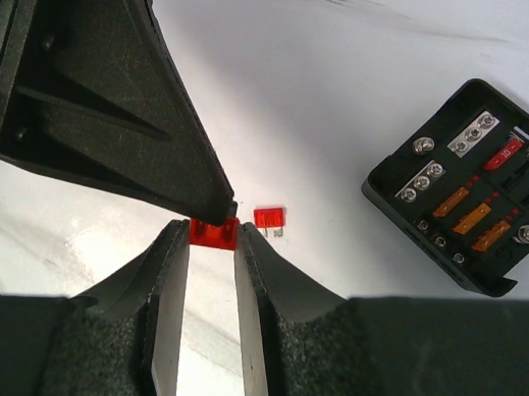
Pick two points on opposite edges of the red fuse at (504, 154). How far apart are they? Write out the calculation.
True span ≈ 2.1 cm
Edges: (488, 170), (519, 141)
Apparent span = √((519 - 488)² + (170 - 141)²) = 42 px
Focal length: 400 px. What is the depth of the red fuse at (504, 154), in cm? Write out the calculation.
Depth = focal length · true span / apparent span = 400 · 2.1 / 42 = 20.0 cm
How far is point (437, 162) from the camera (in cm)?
22.2
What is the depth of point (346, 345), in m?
0.04
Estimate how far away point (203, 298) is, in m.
0.26
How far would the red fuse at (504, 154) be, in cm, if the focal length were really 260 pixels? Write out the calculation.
Depth = focal length · true span / apparent span = 260 · 2.1 / 42 = 13.0 cm
